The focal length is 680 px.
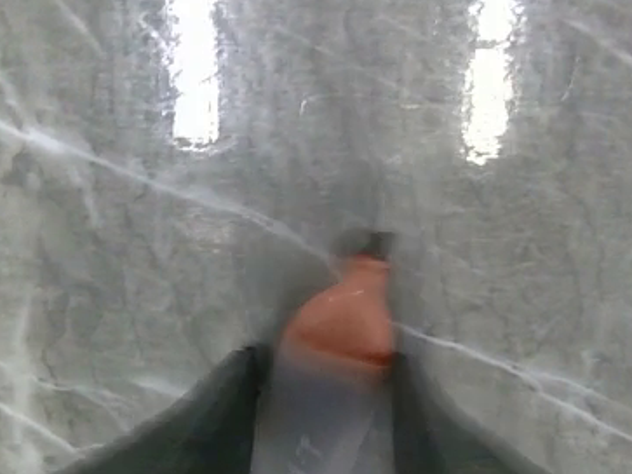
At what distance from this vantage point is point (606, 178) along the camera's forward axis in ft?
0.45

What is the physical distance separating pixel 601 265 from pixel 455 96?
4.8cm

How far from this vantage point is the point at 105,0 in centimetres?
13.8

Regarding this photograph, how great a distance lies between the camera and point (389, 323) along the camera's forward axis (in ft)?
0.48

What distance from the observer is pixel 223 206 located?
145 mm

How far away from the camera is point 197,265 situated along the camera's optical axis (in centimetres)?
14.8

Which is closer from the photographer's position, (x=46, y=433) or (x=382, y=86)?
(x=382, y=86)

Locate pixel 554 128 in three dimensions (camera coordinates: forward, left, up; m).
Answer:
(0.137, -0.048, 0.022)

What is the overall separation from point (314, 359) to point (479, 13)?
0.249 ft

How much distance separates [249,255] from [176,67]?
0.133ft

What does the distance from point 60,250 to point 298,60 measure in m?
0.07

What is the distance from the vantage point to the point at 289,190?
0.470 ft

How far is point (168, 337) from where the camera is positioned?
15.2 centimetres

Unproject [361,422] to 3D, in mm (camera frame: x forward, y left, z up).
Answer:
(144, -10, -40)

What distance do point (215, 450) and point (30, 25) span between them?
0.312ft

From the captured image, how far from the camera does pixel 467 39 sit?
0.442ft

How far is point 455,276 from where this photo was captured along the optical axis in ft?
0.47

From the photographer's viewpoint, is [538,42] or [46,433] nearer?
[538,42]

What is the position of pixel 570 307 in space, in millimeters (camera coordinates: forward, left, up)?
(145, -55, -15)
